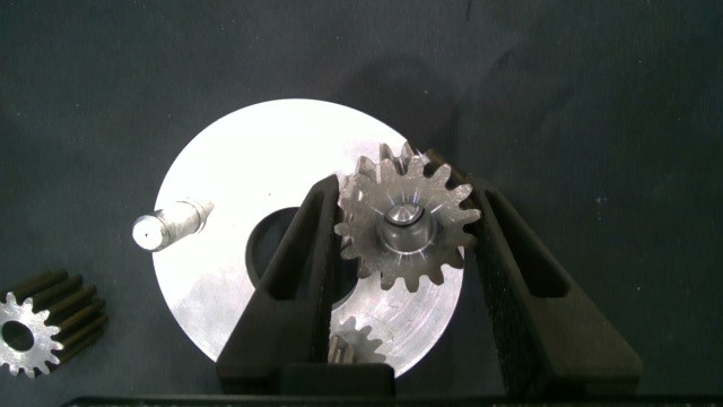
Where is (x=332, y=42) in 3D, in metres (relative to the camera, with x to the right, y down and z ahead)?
(-0.013, -0.064, 0.145)

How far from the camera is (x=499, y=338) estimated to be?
3.49 inches

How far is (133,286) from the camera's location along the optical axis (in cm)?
17.9

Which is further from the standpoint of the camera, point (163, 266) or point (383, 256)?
point (163, 266)

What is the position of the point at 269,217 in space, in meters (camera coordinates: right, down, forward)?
(-0.043, 0.006, 0.162)

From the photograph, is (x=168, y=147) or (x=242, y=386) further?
(x=168, y=147)

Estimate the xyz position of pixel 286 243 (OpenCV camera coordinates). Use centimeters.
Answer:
(-1.9, 1.0, 8.9)

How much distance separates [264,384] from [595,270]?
0.483ft

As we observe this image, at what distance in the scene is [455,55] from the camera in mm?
142

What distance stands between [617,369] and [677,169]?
0.12m

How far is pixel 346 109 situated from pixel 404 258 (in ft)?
0.22

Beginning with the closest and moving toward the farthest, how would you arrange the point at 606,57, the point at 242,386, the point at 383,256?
the point at 242,386
the point at 383,256
the point at 606,57

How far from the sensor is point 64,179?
16.9cm

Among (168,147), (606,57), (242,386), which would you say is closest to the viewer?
(242,386)

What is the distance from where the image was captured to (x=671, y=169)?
0.470ft

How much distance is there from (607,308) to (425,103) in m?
0.12

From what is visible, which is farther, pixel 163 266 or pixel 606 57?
pixel 163 266

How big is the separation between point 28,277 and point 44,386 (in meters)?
0.06

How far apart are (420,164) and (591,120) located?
9.0cm

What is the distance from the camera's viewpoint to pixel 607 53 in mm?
136

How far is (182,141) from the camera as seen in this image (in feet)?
0.52

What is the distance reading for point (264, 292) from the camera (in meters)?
0.08

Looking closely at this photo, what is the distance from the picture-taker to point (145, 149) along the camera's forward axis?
0.16 meters
